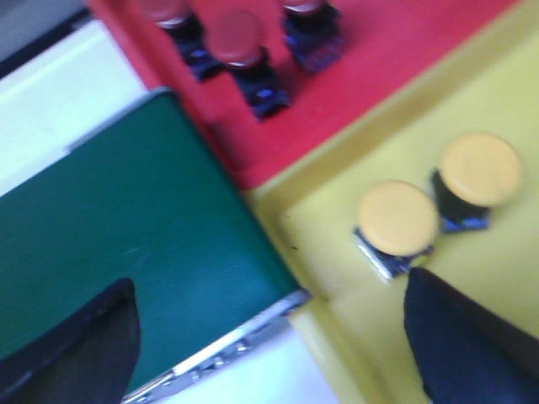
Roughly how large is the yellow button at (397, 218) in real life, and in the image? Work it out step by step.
Actual span ≈ 4.1 cm
Edges: (369, 190), (426, 247)
Apparent span = √((426 - 369)² + (247 - 190)²) = 81 px
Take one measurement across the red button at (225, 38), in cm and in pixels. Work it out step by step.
Actual span ≈ 3.5 cm
Edges: (206, 38), (261, 38)
Apparent span = 261 - 206 = 55 px
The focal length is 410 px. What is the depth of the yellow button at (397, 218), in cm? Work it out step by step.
Depth = focal length × actual span / apparent span = 410 × 4.1 / 81 = 20.8 cm
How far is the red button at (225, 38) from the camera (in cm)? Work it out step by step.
Depth = focal length × actual span / apparent span = 410 × 3.5 / 55 = 26.1 cm
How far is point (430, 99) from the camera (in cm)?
29.4
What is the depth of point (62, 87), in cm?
38.0
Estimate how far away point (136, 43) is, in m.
0.33
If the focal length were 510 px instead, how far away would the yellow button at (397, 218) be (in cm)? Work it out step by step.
Depth = focal length × actual span / apparent span = 510 × 4.1 / 81 = 25.8 cm
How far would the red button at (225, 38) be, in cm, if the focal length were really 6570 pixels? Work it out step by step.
Depth = focal length × actual span / apparent span = 6570 × 3.5 / 55 = 418.1 cm
